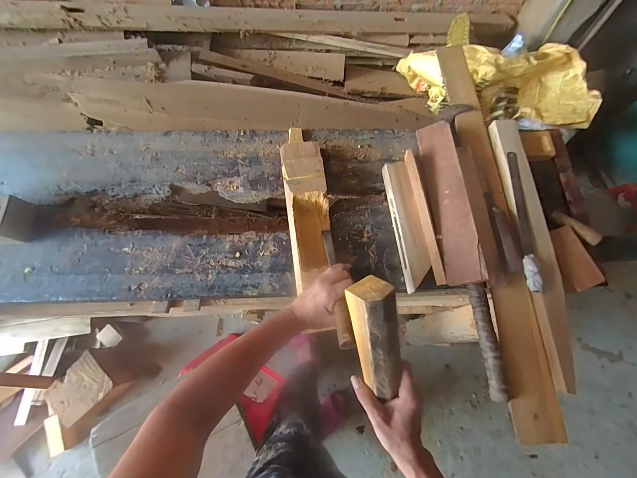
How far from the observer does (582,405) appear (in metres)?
1.19

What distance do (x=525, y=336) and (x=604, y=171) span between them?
4.626 feet

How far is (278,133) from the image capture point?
0.68 metres

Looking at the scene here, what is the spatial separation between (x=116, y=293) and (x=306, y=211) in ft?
1.35

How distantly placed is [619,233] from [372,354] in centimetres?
114.7

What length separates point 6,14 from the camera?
1037 mm

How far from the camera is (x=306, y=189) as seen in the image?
23.23 inches

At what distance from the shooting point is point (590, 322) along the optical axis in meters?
1.27

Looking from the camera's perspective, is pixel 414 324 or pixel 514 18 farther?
pixel 514 18

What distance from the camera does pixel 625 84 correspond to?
1.50 m

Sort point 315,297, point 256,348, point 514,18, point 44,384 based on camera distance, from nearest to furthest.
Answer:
1. point 256,348
2. point 315,297
3. point 44,384
4. point 514,18

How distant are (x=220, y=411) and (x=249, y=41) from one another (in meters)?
1.46

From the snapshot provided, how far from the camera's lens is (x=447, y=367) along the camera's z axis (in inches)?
46.06

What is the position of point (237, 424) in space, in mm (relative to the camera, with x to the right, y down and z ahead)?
(-181, 412, 625)

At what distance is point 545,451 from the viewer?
1.12 m

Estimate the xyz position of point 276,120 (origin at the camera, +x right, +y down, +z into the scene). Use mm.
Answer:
(-157, -439, 1045)

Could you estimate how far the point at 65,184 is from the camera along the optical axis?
2.057ft

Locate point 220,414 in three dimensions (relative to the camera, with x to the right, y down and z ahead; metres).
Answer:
(-0.121, 0.215, 0.346)

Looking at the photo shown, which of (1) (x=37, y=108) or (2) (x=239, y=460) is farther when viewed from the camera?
(1) (x=37, y=108)

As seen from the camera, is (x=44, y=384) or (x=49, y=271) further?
(x=44, y=384)

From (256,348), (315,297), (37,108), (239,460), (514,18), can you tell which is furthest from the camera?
(514,18)

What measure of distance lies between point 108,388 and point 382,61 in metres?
1.80

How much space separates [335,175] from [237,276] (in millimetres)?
316
